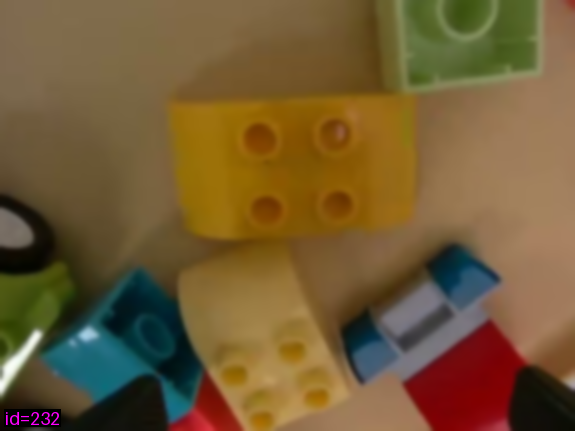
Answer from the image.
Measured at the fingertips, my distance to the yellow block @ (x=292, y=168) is five centimetres.
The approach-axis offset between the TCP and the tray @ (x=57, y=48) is five centimetres.
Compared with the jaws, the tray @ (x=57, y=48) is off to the left.
